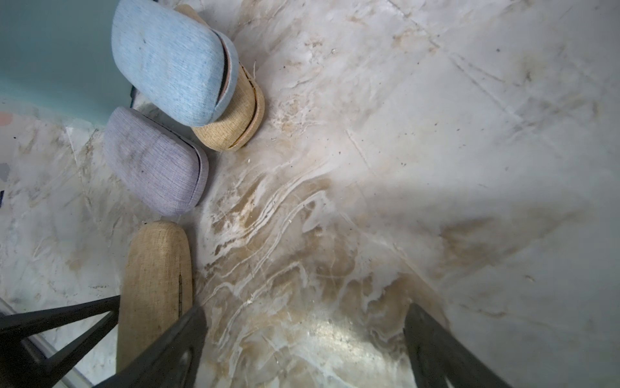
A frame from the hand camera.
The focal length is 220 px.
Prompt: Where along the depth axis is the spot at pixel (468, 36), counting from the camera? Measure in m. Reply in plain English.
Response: That's 0.126 m.

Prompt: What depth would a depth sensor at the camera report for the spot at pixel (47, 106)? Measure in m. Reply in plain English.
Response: About 0.221 m.

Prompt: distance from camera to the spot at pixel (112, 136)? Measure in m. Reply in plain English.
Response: It's about 0.214 m away.

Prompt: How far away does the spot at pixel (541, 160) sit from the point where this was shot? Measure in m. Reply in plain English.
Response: 0.105 m.

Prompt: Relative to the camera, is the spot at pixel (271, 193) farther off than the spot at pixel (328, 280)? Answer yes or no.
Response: yes

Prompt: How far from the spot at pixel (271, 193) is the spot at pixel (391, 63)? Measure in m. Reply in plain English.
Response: Approximately 0.118 m.

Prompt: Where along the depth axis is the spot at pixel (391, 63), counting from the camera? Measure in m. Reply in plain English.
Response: Estimated at 0.143 m.

